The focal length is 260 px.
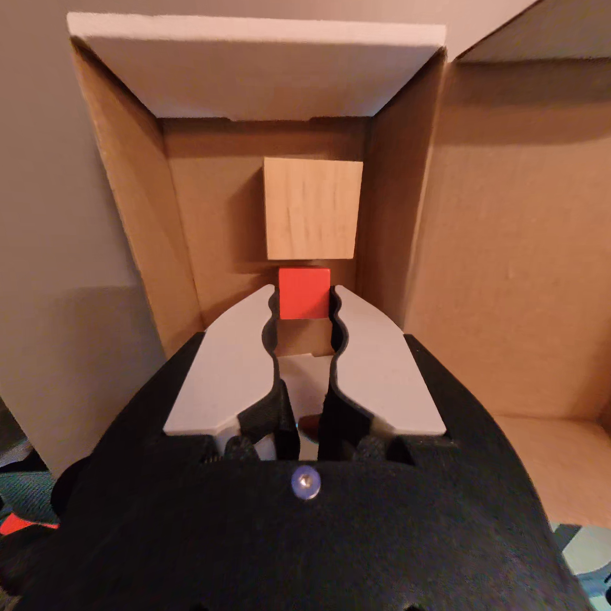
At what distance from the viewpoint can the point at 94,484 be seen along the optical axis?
0.052 meters

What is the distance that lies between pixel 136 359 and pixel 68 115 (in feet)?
0.432

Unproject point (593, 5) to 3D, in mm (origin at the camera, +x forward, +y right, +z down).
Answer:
(56, 63, -66)

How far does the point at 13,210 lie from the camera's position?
0.410ft

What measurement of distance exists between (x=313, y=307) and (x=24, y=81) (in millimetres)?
155

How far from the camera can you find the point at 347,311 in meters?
0.106

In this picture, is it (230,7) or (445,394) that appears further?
(230,7)

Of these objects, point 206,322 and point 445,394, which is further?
point 206,322

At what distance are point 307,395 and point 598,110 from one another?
173 mm

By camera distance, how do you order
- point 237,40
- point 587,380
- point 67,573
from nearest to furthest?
point 67,573 → point 237,40 → point 587,380

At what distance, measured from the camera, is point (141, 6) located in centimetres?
10.2

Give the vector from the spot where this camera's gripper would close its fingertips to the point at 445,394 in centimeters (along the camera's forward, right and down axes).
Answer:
(-7.3, 3.9, 3.3)

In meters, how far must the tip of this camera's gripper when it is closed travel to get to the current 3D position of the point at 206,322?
0.069

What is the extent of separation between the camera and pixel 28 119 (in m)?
0.112

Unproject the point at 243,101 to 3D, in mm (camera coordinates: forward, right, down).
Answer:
(103, -25, -82)

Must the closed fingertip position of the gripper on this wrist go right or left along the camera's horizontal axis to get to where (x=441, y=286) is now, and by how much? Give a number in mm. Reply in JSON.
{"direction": "right", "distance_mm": 59}

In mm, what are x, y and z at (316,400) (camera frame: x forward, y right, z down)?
(162, 7, 60)

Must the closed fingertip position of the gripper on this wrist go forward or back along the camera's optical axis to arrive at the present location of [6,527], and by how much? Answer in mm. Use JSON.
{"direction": "forward", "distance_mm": 290}

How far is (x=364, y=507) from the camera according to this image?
47 millimetres

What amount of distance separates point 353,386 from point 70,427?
0.223m

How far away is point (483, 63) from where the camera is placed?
3.19 inches

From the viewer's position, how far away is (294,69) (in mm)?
84

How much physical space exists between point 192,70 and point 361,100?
2.61 inches

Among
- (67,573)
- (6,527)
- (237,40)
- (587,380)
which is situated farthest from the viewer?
(6,527)

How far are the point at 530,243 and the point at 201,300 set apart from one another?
0.538 ft

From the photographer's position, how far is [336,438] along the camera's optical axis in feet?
0.401

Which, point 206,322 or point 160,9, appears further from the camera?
point 206,322
